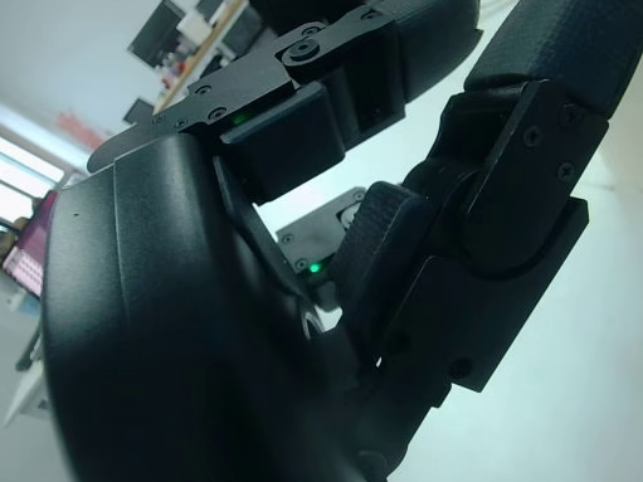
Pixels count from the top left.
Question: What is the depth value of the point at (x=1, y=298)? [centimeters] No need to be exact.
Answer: 200 centimeters

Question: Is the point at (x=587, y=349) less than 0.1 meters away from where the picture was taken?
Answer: nope

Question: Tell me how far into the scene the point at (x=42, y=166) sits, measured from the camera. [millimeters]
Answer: 3619 millimeters

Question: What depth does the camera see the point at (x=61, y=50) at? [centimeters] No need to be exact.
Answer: 314 centimeters

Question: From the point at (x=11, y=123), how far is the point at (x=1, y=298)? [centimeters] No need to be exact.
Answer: 233 centimeters

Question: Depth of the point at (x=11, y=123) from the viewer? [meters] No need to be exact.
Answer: 3.47 meters

